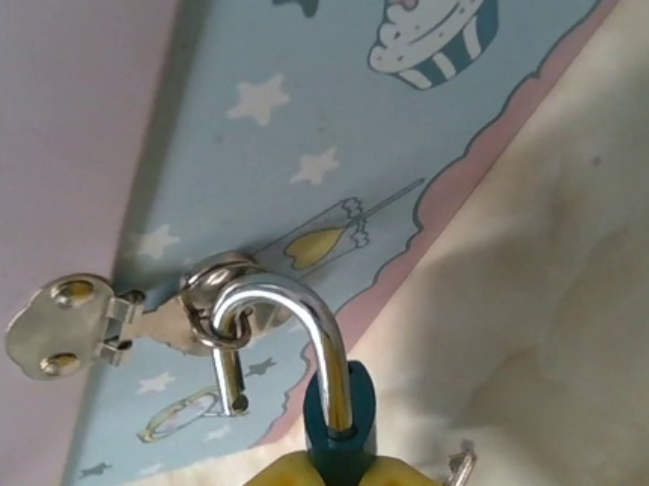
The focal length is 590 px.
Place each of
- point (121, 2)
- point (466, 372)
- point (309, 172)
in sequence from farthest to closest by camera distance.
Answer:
point (466, 372)
point (309, 172)
point (121, 2)

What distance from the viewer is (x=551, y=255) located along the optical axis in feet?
0.294

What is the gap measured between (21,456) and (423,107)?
9.3 cm

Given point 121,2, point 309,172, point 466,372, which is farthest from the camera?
point 466,372

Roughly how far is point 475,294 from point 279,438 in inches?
3.32

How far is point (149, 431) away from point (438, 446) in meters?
0.060

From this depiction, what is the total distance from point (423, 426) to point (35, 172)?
8.5cm

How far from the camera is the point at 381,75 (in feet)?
0.238

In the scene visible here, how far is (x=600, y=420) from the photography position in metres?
0.084

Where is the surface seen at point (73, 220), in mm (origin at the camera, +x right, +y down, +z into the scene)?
(-29, -3, 69)

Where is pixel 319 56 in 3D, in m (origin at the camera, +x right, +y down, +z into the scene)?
(0.000, -0.021, 0.067)

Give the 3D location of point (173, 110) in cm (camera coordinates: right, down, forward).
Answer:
(-1.6, -1.4, 6.4)

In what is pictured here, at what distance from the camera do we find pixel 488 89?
0.083 meters

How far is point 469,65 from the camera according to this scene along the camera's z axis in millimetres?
77

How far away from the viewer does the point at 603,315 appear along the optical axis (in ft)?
0.272

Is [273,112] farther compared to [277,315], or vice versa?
[277,315]

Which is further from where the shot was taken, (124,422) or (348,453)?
(124,422)

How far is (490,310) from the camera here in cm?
10.0

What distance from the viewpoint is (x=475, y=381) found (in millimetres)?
104

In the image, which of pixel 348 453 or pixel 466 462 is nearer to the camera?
pixel 348 453

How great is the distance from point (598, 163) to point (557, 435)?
1.65 inches

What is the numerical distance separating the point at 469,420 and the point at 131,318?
6.1 cm

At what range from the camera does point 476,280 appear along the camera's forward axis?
102mm
